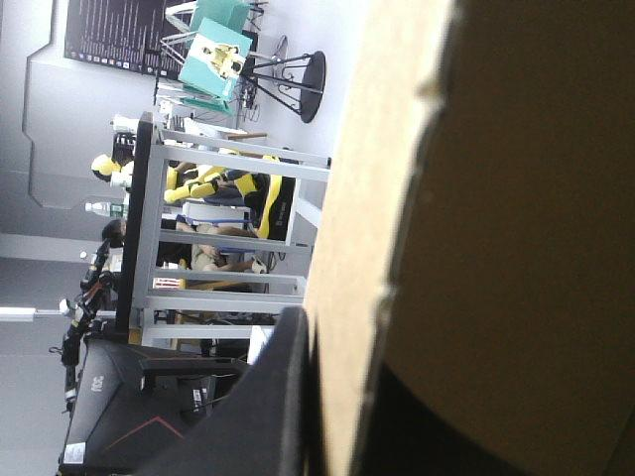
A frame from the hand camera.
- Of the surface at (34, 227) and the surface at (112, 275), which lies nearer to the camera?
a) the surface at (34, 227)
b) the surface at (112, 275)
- b
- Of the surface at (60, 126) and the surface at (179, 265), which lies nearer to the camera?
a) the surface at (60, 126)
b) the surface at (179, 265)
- b
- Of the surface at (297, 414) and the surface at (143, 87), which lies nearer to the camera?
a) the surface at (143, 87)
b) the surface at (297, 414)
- b
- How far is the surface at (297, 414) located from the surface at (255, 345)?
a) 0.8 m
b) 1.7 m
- b
